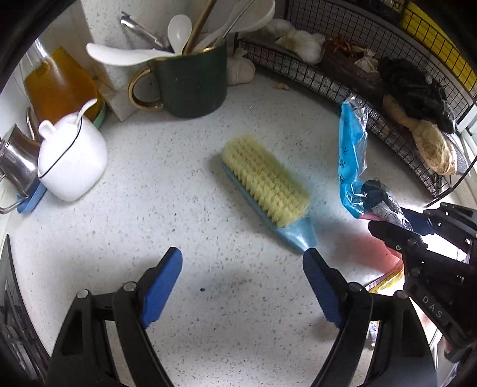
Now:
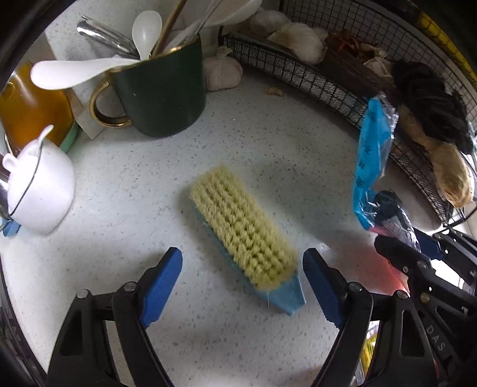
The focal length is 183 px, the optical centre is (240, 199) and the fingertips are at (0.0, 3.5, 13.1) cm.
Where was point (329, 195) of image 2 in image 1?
[329, 164]
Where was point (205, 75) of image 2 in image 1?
[227, 71]
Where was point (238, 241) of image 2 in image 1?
[263, 184]
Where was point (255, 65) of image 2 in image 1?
[265, 65]
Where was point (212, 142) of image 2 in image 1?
[235, 122]
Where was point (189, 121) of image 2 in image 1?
[213, 107]
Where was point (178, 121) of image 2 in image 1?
[205, 106]
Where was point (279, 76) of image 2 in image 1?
[286, 73]
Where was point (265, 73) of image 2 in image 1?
[274, 71]
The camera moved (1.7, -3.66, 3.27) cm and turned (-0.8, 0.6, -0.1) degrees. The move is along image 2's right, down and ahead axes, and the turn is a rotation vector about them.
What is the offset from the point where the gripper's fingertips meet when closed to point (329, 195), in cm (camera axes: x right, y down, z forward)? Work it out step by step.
In image 1: (329, 164)
Lens distortion: too large to triangulate
Depth ≈ 14.1 cm
Right of the camera ≈ 7.5 cm
Down from the camera ≈ -0.3 cm
From the fingertips = (right, down, depth) - fingertips = (7.5, -0.3, 14.1) - (0.0, 3.5, 13.1) = (7.5, -3.8, 1.0) cm
If I closed now, would that point be between the fingertips? no
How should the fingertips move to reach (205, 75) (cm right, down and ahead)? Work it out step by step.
In image 1: (227, 71)
Lens distortion: too large to triangulate
Depth ≈ 15.7 cm
Right of the camera ≈ -3.7 cm
Down from the camera ≈ -12.9 cm
From the fingertips = (right, down, depth) - fingertips = (-3.7, -12.9, 15.7) - (0.0, 3.5, 13.1) = (-3.7, -16.4, 2.6) cm
If I closed now, would that point be between the fingertips? no
